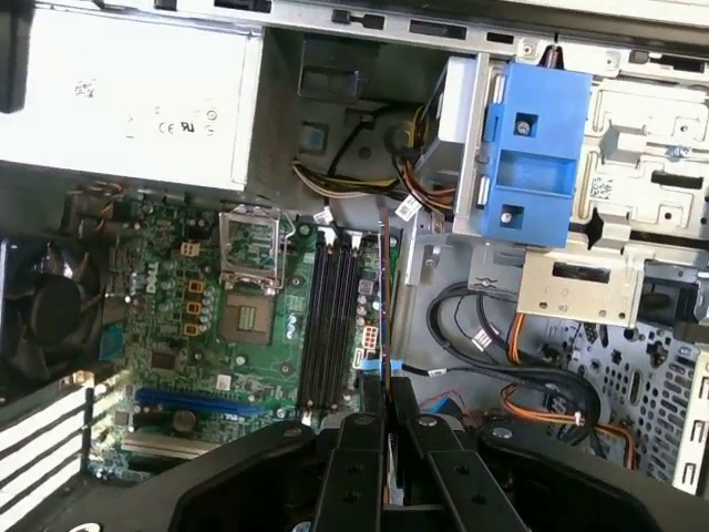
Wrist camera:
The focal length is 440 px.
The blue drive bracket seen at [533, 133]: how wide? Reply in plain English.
A gripper closing on the blue drive bracket seen at [533, 133] needs an opening of about 1.7 in.
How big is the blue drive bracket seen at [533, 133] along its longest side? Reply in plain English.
Judging from the image, the blue drive bracket seen at [533, 133] is about 3.2 in long.
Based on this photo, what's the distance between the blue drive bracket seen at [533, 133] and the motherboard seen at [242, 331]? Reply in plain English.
Measured point to point, the blue drive bracket seen at [533, 133] and the motherboard seen at [242, 331] are 10.5 in apart.
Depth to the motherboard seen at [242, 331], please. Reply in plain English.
The motherboard seen at [242, 331] has a depth from the camera of 14.4 in.
